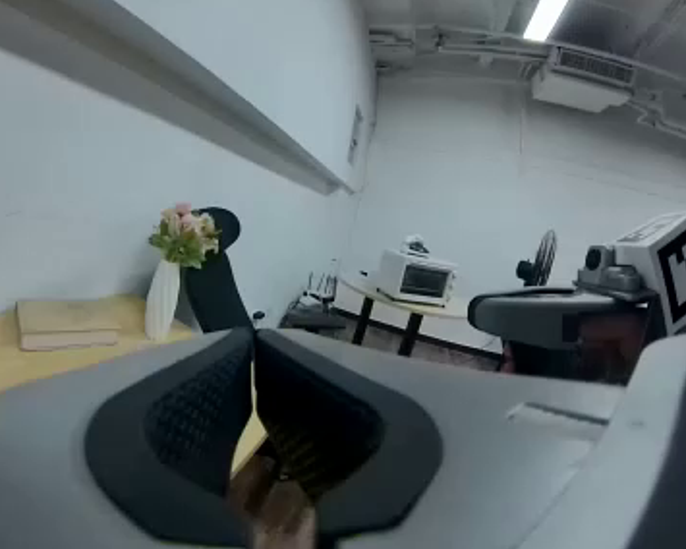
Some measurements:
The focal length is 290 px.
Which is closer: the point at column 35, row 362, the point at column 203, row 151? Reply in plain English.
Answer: Of the two, the point at column 35, row 362 and the point at column 203, row 151, the one nearest the camera is the point at column 35, row 362.
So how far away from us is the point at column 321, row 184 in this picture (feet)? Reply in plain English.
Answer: The distance between the lens and the point at column 321, row 184 is 8.4ft.
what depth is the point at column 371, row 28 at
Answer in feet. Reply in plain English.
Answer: The z-distance from the camera to the point at column 371, row 28 is 8.0ft.
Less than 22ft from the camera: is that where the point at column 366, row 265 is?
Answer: Yes
